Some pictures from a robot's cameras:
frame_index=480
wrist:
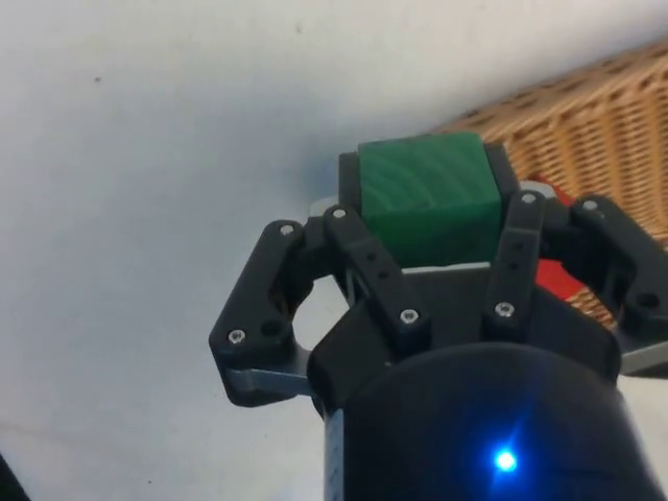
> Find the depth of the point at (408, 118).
roughly 379 mm
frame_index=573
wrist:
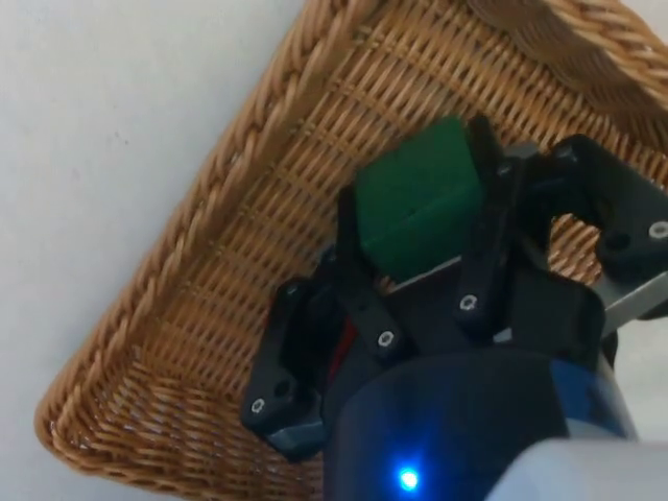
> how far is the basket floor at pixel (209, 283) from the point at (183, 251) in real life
roughly 73 mm
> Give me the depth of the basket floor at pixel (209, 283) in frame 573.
roughly 314 mm
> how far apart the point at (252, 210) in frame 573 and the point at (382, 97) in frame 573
roughly 78 mm
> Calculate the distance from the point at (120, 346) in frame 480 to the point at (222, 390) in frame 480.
roughly 93 mm
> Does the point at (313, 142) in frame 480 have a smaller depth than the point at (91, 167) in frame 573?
no
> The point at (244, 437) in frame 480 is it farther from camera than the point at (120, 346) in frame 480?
yes
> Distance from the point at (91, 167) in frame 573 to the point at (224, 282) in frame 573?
roughly 81 mm
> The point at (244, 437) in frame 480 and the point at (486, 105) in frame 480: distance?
roughly 363 mm
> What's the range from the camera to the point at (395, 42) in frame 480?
roughly 349 mm
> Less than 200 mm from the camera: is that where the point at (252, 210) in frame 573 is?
no
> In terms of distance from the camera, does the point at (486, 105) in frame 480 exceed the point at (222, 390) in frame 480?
no
